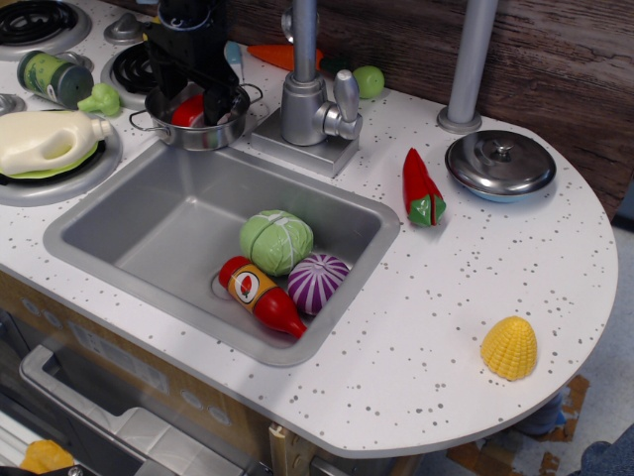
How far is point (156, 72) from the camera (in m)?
0.545
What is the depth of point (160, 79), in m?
0.550
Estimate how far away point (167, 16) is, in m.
0.467
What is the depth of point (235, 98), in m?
0.521
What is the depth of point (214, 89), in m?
0.518
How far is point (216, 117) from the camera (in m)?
0.542
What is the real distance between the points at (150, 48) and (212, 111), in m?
0.082
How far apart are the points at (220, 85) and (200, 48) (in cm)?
3.5
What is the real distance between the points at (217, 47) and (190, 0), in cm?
7.2
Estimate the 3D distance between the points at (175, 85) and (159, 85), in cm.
1.8
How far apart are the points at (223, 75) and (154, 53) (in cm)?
7.3
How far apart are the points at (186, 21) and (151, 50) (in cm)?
7.8
